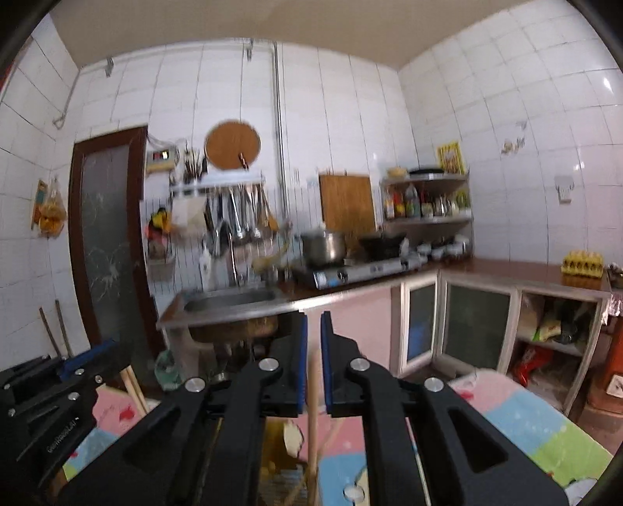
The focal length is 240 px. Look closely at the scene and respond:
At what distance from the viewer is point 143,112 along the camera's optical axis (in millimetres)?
1122

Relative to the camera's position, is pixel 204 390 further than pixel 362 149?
No

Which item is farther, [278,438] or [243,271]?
[243,271]

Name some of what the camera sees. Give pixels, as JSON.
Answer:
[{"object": "single wooden chopstick", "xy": [312, 397]}]

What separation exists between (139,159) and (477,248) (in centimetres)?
252.5

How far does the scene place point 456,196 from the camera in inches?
64.87

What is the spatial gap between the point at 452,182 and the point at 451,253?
59.1cm

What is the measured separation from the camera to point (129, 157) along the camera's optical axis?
44.51 inches

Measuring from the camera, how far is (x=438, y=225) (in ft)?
6.093

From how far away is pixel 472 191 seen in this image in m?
1.539

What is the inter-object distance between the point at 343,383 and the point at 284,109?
1814 mm

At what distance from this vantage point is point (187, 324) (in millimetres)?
822

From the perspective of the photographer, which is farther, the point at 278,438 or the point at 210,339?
the point at 210,339

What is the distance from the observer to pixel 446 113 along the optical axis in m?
1.573

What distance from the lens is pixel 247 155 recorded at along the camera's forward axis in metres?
1.421

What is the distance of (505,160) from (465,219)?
591mm

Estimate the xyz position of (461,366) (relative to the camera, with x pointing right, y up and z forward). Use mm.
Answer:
(933, -691, 1171)

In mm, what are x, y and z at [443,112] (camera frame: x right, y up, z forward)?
(1151, 1252, 1595)
